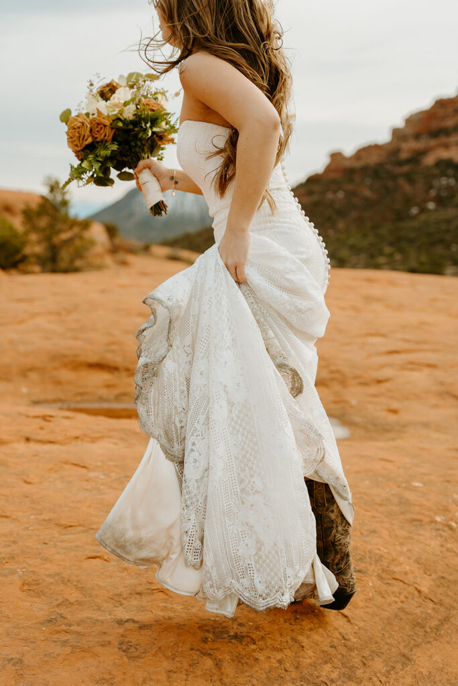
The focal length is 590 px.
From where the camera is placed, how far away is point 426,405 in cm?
530

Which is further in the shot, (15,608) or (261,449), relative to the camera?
(15,608)

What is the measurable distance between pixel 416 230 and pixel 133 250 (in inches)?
545

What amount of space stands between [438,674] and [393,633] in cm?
23

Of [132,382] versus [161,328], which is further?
[132,382]

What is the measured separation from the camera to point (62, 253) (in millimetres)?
16297

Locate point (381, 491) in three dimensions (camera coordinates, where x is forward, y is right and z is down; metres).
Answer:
(3.32, 0.86, 0.84)

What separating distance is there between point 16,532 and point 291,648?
4.43ft

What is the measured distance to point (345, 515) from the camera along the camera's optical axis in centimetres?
201

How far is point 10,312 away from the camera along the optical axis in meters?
7.73

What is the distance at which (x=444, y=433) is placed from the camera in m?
4.70

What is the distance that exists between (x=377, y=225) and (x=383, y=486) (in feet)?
106

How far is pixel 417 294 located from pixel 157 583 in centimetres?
855

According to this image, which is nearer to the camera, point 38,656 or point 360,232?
point 38,656

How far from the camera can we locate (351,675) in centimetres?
185

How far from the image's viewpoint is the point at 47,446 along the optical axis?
380 cm

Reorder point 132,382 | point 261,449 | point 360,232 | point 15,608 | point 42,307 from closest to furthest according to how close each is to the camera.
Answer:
1. point 261,449
2. point 15,608
3. point 132,382
4. point 42,307
5. point 360,232

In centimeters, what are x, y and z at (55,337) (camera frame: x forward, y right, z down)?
(678, -200, -7)

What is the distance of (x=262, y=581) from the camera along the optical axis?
1651 millimetres

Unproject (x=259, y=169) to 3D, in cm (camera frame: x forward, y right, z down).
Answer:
(167, 9, -49)

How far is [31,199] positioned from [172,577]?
74.2 feet

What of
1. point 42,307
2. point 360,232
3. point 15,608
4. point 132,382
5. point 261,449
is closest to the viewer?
point 261,449

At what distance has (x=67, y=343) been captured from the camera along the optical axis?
6.59 m
